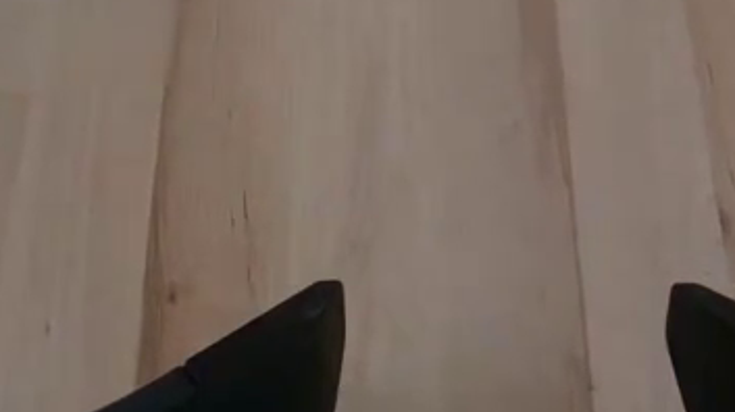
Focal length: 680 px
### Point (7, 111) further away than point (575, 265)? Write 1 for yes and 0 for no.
1

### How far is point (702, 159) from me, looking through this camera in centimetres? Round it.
21 cm

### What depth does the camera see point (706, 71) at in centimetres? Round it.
22 cm

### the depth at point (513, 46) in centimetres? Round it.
23 cm

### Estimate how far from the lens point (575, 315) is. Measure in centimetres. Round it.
20 cm

